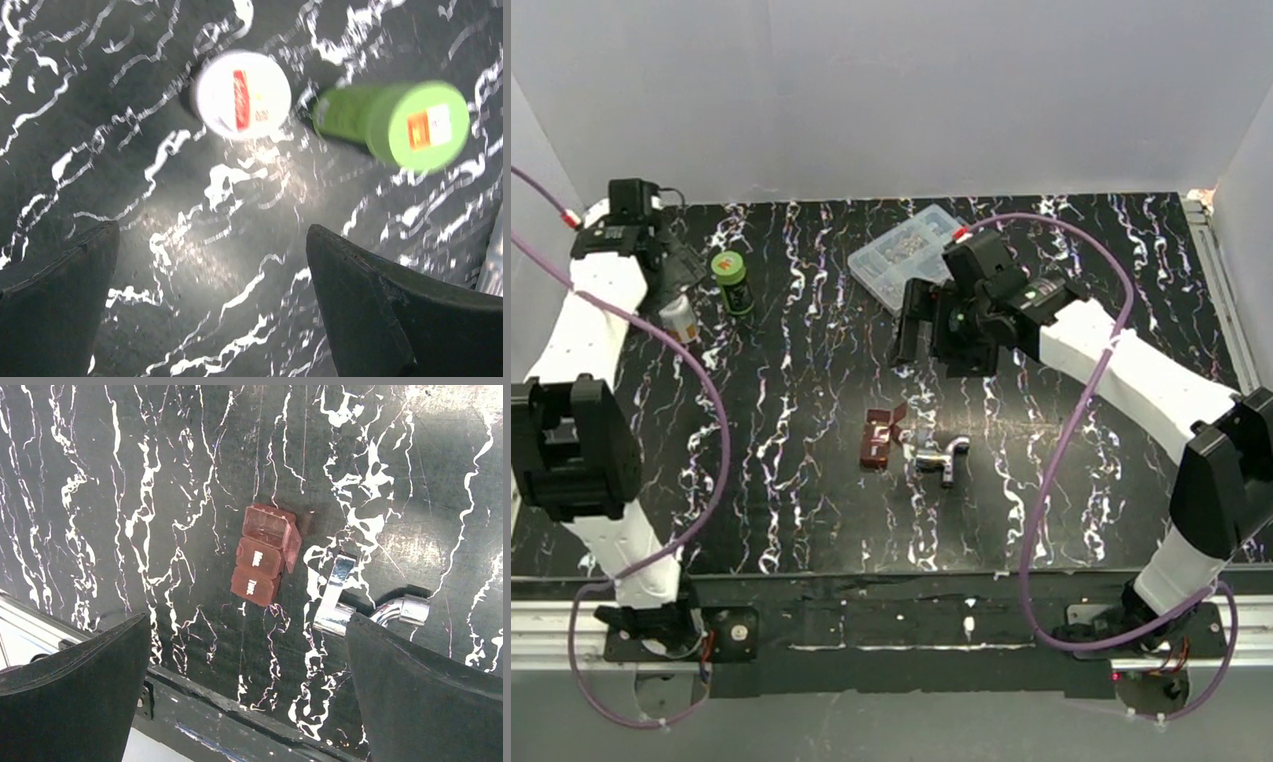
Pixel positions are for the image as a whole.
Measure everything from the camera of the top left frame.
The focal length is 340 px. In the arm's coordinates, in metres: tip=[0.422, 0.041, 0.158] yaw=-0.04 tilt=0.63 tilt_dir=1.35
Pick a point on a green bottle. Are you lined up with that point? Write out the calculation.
Green bottle: pixel (400, 122)
Going straight down, the gripper lands at: (189, 170)
Error right in the image ≈ 0.108 m
Error up in the image ≈ 0.046 m
Image right, in the arm's axes = (cos(yaw), sin(yaw)) = (cos(-0.04), sin(-0.04)) = (0.999, -0.040)
Image up, in the arm's axes = (-sin(yaw), cos(yaw)) = (0.040, 0.999)
Move = error right × image right + error up × image up = 0.108 × (0.999, -0.040) + 0.046 × (0.040, 0.999) = (0.110, 0.042) m
Goal = tip + move = (0.422, 0.041) + (0.110, 0.042) = (0.532, 0.083) m
Distance to move = √(0.110² + 0.042²) = 0.118 m
Lined up (within 0.02 m)? 0.118 ≥ 0.02, so no
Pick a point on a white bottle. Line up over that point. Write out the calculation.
White bottle: pixel (241, 94)
Going straight down, the gripper lands at: (189, 170)
Error right in the image ≈ 0.019 m
Error up in the image ≈ 0.059 m
Image right, in the arm's axes = (cos(yaw), sin(yaw)) = (cos(-0.04), sin(-0.04)) = (0.999, -0.040)
Image up, in the arm's axes = (-sin(yaw), cos(yaw)) = (0.040, 0.999)
Move = error right × image right + error up × image up = 0.019 × (0.999, -0.040) + 0.059 × (0.040, 0.999) = (0.021, 0.058) m
Goal = tip + move = (0.422, 0.041) + (0.021, 0.058) = (0.443, 0.099) m
Distance to move = √(0.021² + 0.058²) = 0.062 m
Lined up before the move (within 0.02 m)? 0.062 ≥ 0.02, so no
